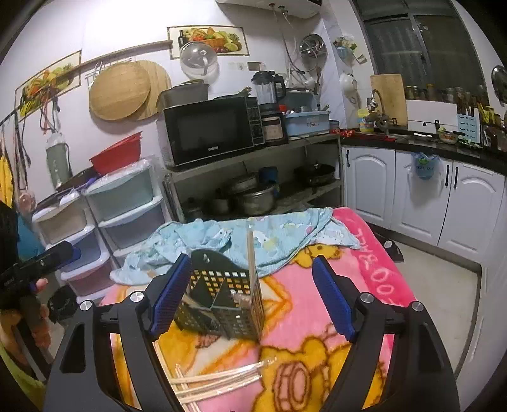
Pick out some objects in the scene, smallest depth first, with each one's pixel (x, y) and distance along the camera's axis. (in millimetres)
pink floral blanket: [308, 355]; 242 mm
dark green plastic basket: [214, 277]; 331 mm
light blue cloth: [278, 238]; 536 mm
plastic drawer unit: [119, 192]; 678 mm
red plastic basin: [127, 151]; 680 mm
metal cooking pot: [193, 92]; 719 mm
round wooden cutting board: [119, 90]; 750 mm
black microwave oven: [190, 135]; 756 mm
plastic drawer unit: [130, 229]; 758 mm
round wooden cutting board: [160, 81]; 870 mm
black blender: [269, 87]; 930 mm
metal cooking pot: [259, 200]; 1023 mm
metal cooking pot: [245, 183]; 1072 mm
metal cooking pot: [192, 209]; 1074 mm
metal cooking pot: [220, 205]; 1120 mm
blue plastic box: [304, 124]; 1126 mm
metal cooking pot: [317, 174]; 1302 mm

